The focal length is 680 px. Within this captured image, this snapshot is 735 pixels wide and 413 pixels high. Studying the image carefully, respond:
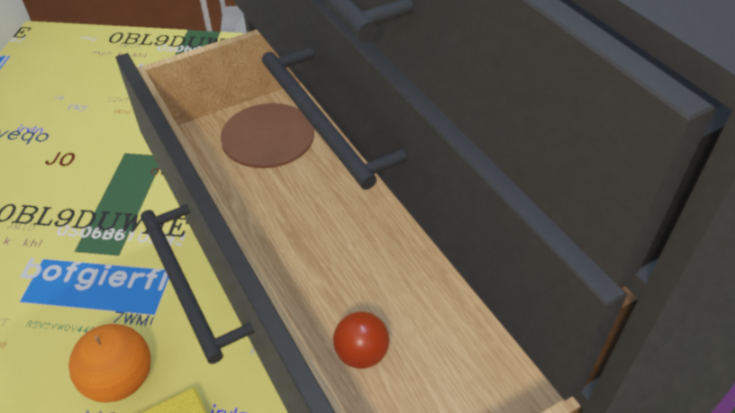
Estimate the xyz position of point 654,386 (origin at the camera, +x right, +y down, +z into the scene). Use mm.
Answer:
(154, 97, 368)

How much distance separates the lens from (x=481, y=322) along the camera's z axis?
513mm

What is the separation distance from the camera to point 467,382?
1.573 ft

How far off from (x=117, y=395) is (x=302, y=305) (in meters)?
0.185

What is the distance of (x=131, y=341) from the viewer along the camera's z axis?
22.75 inches

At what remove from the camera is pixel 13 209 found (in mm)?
754

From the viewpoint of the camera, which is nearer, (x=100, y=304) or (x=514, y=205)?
(x=514, y=205)

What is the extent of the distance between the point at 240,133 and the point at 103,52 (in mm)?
416

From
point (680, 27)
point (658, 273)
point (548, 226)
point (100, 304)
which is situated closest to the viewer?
point (680, 27)

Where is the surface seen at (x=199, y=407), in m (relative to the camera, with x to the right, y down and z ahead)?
(-0.140, 0.167, 0.569)

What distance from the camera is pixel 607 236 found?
0.275 metres

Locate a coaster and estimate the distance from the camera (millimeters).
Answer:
(267, 136), 649 millimeters

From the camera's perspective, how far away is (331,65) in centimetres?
47.0

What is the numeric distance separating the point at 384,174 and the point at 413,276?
0.115 meters

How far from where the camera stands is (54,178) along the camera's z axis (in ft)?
2.577

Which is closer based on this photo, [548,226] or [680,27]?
[680,27]

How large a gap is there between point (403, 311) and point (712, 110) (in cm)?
33.0

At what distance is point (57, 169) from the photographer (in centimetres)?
79.6

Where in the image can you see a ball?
(361, 340)
